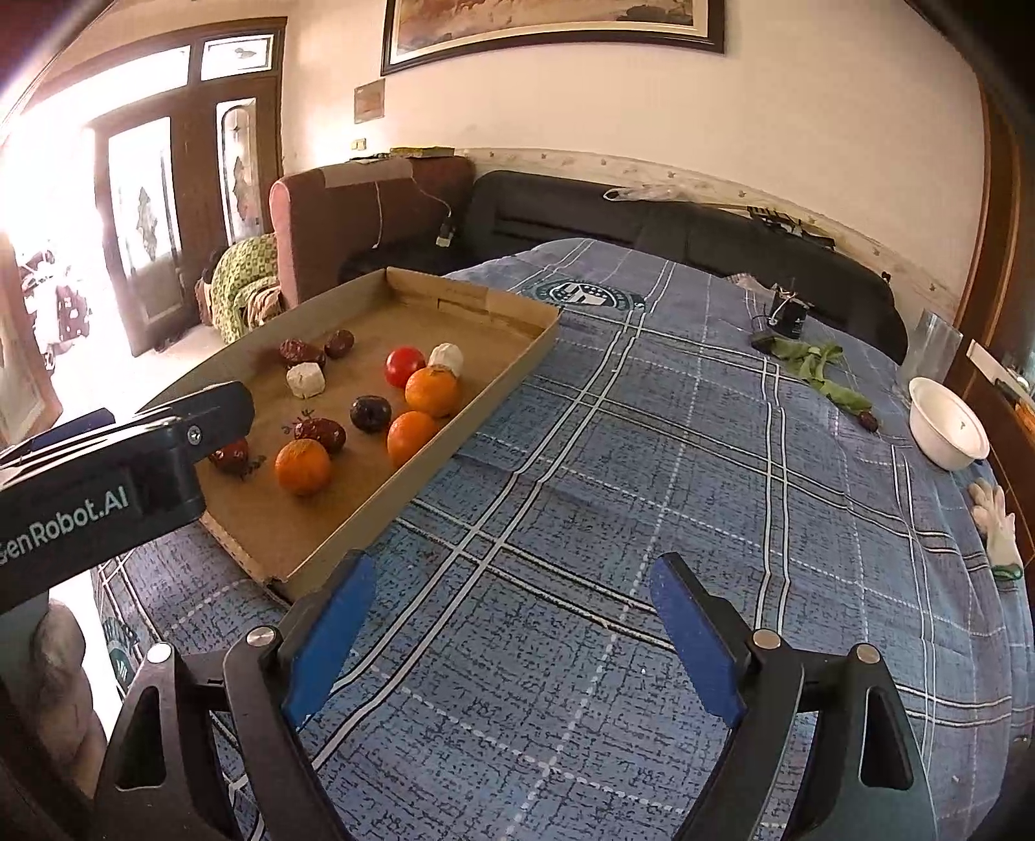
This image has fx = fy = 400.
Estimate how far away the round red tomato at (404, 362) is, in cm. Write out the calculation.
Actual size ≈ 3.1 cm
Edges: (386, 380), (418, 350)
Size in the image = sqrt((418 - 386)^2 + (380 - 350)^2) = 44 px
Distance from the camera = focal length * actual size / size in the image = 400 * 3.1 / 44 = 28.2 cm
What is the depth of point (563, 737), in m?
0.123
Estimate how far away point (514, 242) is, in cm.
145.8
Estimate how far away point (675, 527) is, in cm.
20.4
